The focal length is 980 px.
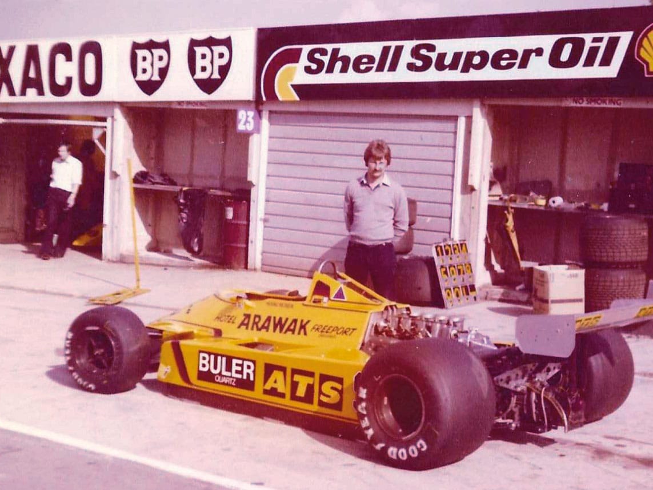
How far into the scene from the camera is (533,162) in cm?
1457

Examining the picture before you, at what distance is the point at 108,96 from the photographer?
17679 millimetres

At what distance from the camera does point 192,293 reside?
13769mm

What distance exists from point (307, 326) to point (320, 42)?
8.75 m

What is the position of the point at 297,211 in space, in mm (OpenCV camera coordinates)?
(-456, -539, 15663)

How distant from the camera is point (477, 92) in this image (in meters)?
13.5

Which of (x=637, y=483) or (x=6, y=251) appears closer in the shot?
(x=637, y=483)

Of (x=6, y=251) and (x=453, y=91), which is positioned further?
(x=6, y=251)

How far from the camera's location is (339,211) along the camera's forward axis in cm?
1509

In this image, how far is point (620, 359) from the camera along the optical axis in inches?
265

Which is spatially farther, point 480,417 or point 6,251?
point 6,251

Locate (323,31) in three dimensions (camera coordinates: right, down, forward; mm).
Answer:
(-52, -3272, 15025)

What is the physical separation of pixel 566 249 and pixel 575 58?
9.96 feet

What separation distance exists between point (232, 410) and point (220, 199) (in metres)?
10.6

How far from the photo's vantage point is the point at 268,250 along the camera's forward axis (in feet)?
52.6

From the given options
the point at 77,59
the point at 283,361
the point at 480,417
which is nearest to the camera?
the point at 480,417

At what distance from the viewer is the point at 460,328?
695cm

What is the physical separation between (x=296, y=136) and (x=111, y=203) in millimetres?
4087

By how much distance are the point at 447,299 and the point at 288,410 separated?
6.07m

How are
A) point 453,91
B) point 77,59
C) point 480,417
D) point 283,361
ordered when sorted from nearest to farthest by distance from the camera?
point 480,417
point 283,361
point 453,91
point 77,59

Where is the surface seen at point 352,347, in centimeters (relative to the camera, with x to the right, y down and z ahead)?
(18, 71, 683)

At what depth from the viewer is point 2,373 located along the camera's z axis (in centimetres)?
833

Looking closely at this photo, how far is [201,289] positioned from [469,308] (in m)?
3.92
